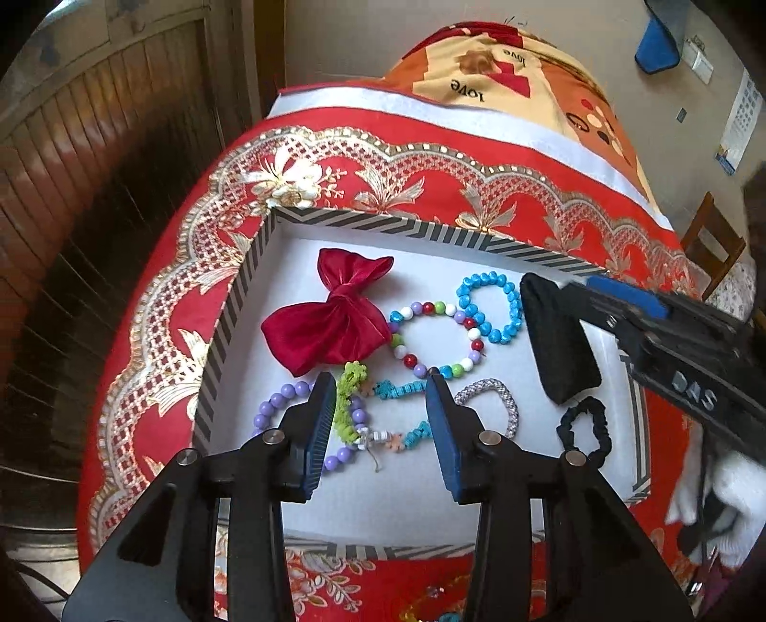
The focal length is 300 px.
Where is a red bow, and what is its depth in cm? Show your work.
Location: (336, 331)
Opposite edges: (275, 311), (382, 315)
Span in pixels = sqrt((382 - 275)**2 + (315 - 311)**2) = 107 px
Actual span ~ 7.1 cm
Depth = focal length * actual span / span in pixels = 300 * 7.1 / 107 = 19.9 cm
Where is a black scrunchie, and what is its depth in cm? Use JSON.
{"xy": [589, 405], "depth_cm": 18.6}
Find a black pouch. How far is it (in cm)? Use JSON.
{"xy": [568, 368], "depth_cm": 18.4}
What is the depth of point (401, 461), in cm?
16.9
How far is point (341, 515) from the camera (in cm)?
14.8
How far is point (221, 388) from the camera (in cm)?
16.0
